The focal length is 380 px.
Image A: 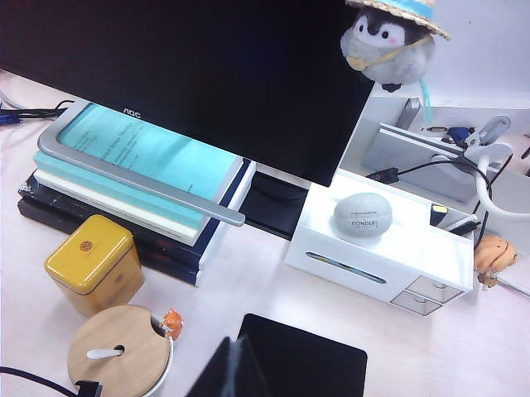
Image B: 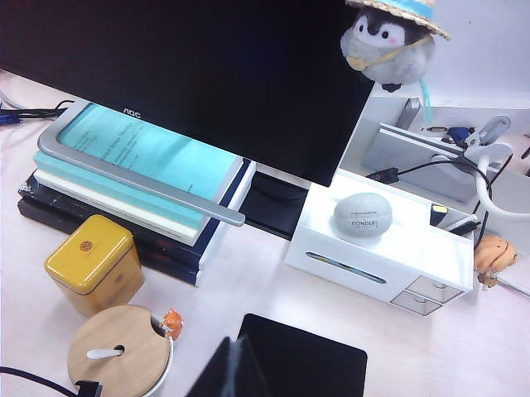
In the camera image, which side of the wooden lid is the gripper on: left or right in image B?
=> right
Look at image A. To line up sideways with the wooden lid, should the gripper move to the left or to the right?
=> left
